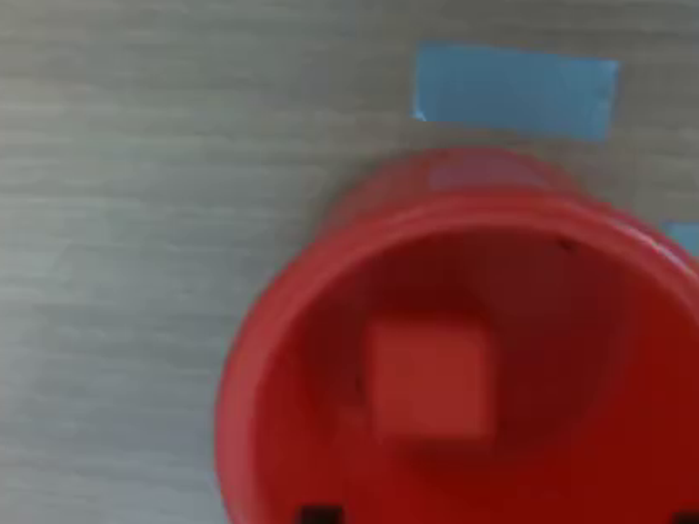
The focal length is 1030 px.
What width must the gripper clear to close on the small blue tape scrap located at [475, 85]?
around 1.8 cm

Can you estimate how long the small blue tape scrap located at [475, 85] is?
around 4.4 cm

